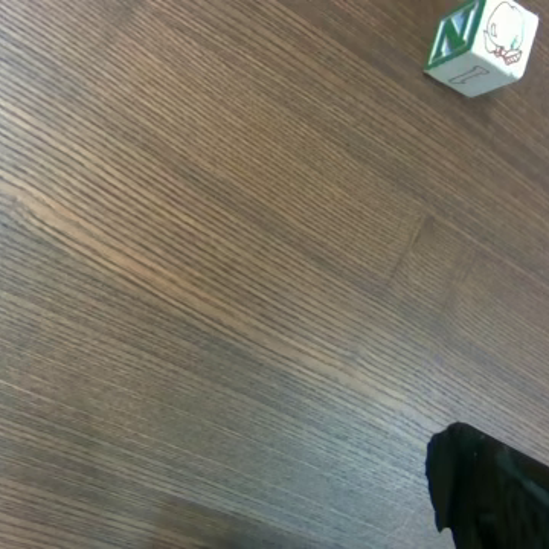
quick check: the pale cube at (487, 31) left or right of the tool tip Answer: Right
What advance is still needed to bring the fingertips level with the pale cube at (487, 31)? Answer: 16.6cm
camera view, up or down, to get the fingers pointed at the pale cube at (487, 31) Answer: Up
